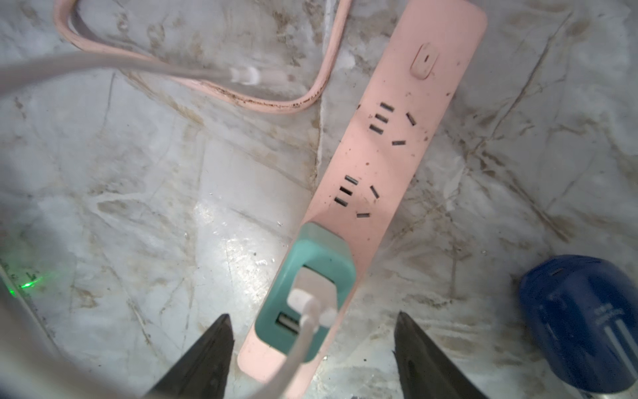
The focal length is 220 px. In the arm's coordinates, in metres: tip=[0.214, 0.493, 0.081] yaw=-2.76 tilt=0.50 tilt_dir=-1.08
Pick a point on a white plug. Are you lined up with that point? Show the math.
White plug: pixel (304, 296)
Going straight down, the gripper lands at: (320, 280)
Gap right in the image ≈ -0.002 m
Gap up in the image ≈ 0.018 m (measured parallel to the ground, though from here the point appears below the landing spot)
Image right, in the arm's axes = (cos(yaw), sin(yaw)) = (cos(-2.76), sin(-2.76)) = (-0.928, -0.372)
Image up, in the arm's axes = (-sin(yaw), cos(yaw)) = (0.372, -0.928)
Move = gap right · image right + gap up · image up = -0.002 · (-0.928, -0.372) + 0.018 · (0.372, -0.928) = (0.009, -0.016) m
Goal = tip + move = (0.214, 0.493) + (0.009, -0.016) = (0.223, 0.477) m
Distance to move = √(0.009² + (-0.016)²) = 0.018 m
Lined up (within 0.02 m)? 0.018 < 0.02, so yes
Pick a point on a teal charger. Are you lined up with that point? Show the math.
Teal charger: pixel (321, 248)
Going straight down, the gripper lands at: (320, 280)
Gap right in the image ≈ 0.003 m
Gap up in the image ≈ 0.031 m
Image right, in the arm's axes = (cos(yaw), sin(yaw)) = (cos(-2.76), sin(-2.76)) = (-0.928, -0.372)
Image up, in the arm's axes = (-sin(yaw), cos(yaw)) = (0.372, -0.928)
Move = gap right · image right + gap up · image up = 0.003 · (-0.928, -0.372) + 0.031 · (0.372, -0.928) = (0.009, -0.030) m
Goal = tip + move = (0.214, 0.493) + (0.009, -0.030) = (0.223, 0.463) m
Distance to move = √(0.009² + (-0.030)²) = 0.031 m
Lined up (within 0.02 m)? 0.031 ≥ 0.02, so no
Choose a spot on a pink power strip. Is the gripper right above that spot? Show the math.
Pink power strip: pixel (397, 138)
Going straight down, the gripper lands at: (320, 280)
Gap right in the image ≈ 0.043 m
Gap up in the image ≈ 0.082 m
Image right, in the arm's axes = (cos(yaw), sin(yaw)) = (cos(-2.76), sin(-2.76)) = (-0.928, -0.372)
Image up, in the arm's axes = (-sin(yaw), cos(yaw)) = (0.372, -0.928)
Move = gap right · image right + gap up · image up = 0.043 · (-0.928, -0.372) + 0.082 · (0.372, -0.928) = (-0.009, -0.092) m
Goal = tip + move = (0.214, 0.493) + (-0.009, -0.092) = (0.205, 0.401) m
Distance to move = √((-0.009)² + (-0.092)²) = 0.092 m
Lined up (within 0.02 m)? 0.092 ≥ 0.02, so no
